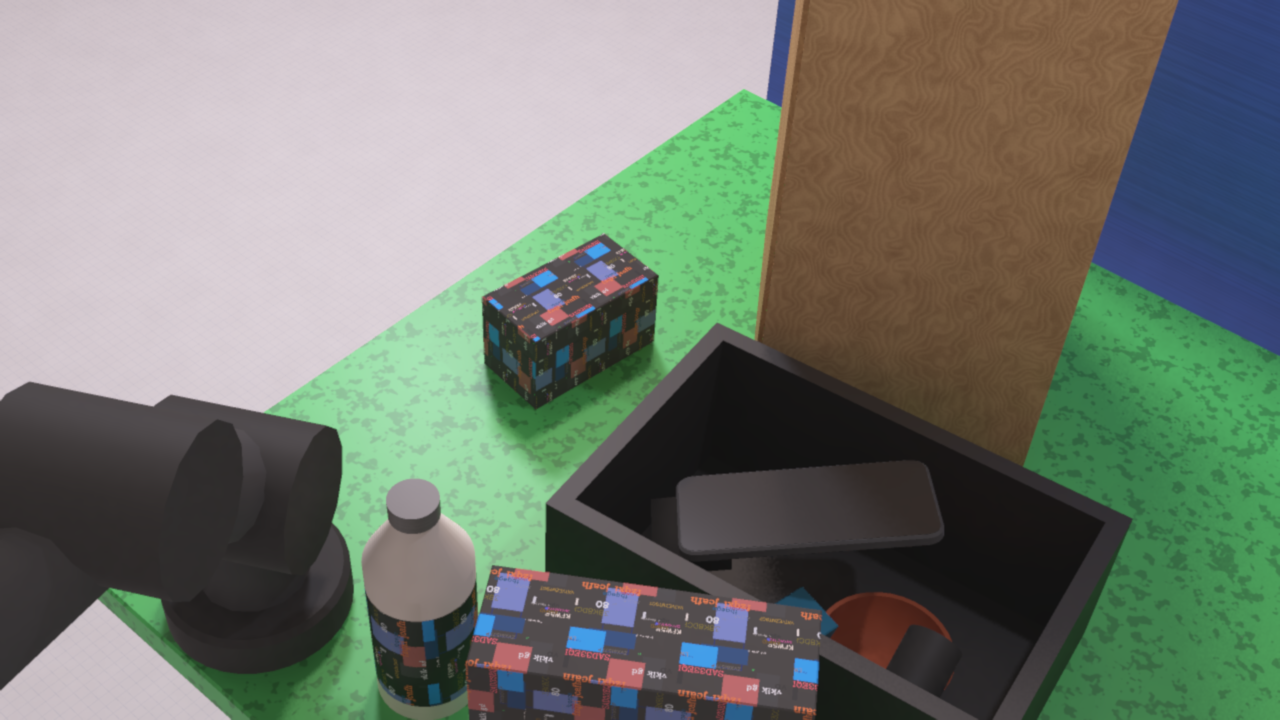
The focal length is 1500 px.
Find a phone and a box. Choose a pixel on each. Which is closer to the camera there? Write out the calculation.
Phone: at (807, 511), depth ≈ 92.9 cm
Box: at (569, 319), depth ≈ 110.1 cm
Depths: 92.9 < 110.1
Closer to the camera: phone
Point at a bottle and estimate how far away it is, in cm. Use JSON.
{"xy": [420, 603], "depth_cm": 85.3}
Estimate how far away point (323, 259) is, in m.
2.35
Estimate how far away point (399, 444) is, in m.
1.10
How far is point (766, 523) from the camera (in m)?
0.92
